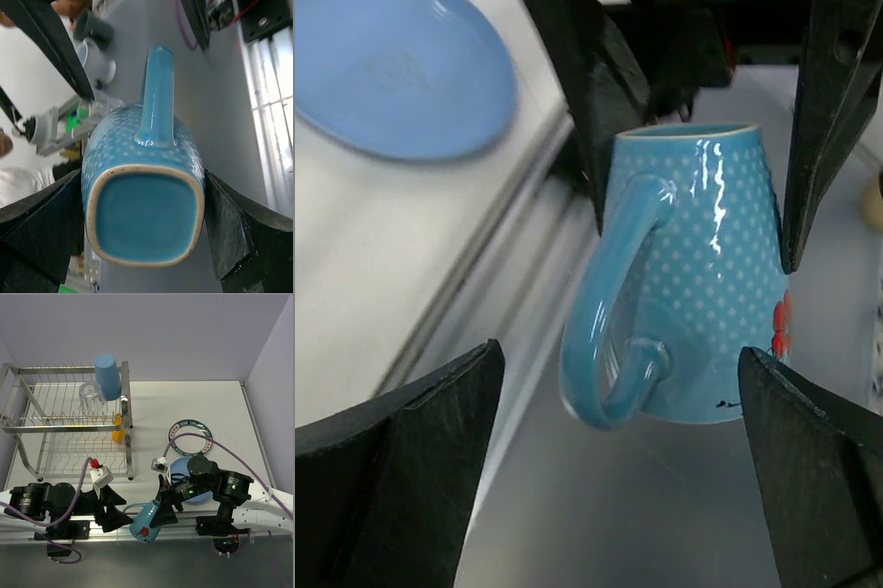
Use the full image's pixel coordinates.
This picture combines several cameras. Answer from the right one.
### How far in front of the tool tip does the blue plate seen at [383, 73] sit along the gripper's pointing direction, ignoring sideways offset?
The axial distance from the jaws to the blue plate seen at [383, 73] is 316 millimeters.

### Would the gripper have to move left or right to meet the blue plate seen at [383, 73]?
From the hand's current position, the blue plate seen at [383, 73] is to the left.

